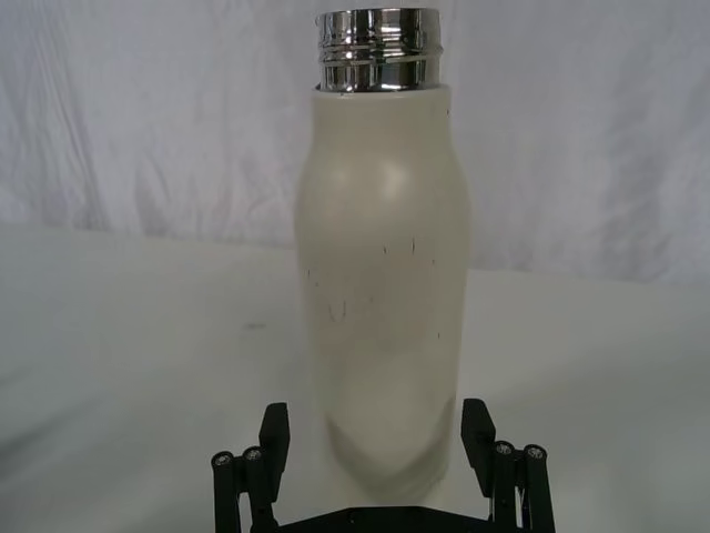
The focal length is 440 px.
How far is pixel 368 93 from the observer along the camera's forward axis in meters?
0.127

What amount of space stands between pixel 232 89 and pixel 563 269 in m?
0.444

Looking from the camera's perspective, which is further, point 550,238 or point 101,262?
point 101,262

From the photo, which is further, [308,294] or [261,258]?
[261,258]

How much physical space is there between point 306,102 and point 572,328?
368 mm

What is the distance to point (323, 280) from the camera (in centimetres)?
14.7

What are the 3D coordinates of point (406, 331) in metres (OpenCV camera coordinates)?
(0.016, 0.019, 0.147)

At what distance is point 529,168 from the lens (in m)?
0.465

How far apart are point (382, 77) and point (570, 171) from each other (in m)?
0.397

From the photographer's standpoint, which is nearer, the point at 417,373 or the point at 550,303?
the point at 417,373

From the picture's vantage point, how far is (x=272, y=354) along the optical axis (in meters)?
0.362

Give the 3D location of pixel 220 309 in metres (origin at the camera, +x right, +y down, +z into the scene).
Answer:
(-0.138, 0.036, 0.435)

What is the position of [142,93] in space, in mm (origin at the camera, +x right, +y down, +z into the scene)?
(-278, -231, 556)

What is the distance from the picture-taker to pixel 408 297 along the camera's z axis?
141mm

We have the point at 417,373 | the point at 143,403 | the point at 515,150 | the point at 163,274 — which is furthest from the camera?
the point at 163,274

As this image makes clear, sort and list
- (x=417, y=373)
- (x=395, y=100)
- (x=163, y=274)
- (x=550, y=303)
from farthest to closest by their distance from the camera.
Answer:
(x=163, y=274), (x=550, y=303), (x=417, y=373), (x=395, y=100)

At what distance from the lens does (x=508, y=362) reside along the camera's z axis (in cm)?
33.9

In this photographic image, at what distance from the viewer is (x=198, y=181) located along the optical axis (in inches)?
23.15

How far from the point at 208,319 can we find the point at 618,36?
0.463 m

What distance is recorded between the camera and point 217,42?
503mm

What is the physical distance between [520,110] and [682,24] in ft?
0.472

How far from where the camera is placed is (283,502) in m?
0.237

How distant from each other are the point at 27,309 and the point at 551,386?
50.7 cm
